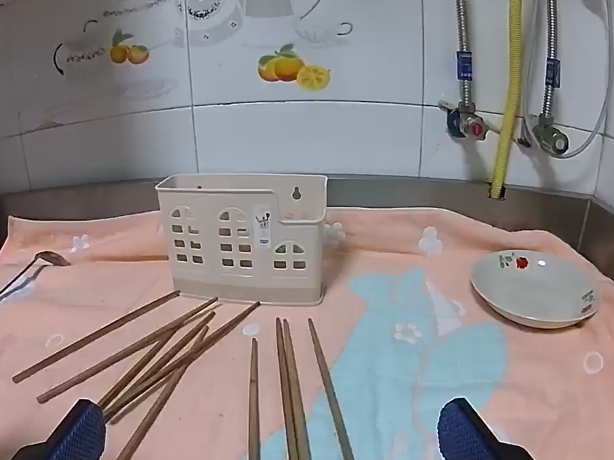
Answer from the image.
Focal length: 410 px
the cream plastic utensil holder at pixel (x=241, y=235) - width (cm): 18.7
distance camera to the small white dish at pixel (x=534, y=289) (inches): 18.6
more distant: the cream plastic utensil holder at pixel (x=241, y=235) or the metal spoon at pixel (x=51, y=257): metal spoon
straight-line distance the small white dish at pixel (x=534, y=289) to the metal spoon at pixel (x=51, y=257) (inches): 27.8
